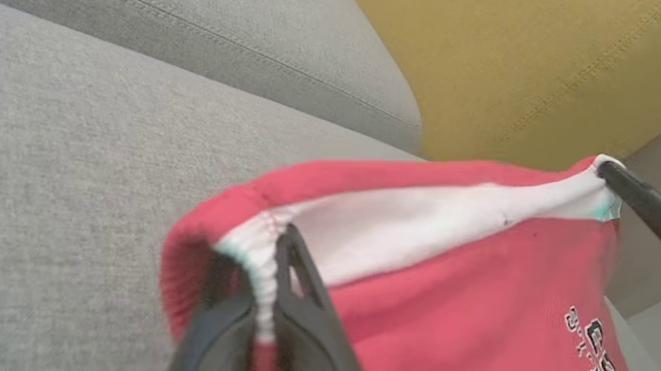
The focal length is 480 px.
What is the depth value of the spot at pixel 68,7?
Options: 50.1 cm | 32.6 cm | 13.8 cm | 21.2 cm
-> 32.6 cm
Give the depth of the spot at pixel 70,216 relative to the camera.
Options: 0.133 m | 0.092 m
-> 0.133 m
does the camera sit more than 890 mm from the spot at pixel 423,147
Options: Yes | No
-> No
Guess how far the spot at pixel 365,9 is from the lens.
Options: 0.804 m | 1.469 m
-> 0.804 m
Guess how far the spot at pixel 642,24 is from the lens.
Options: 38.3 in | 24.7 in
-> 24.7 in
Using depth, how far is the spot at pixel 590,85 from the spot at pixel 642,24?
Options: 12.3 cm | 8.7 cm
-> 8.7 cm
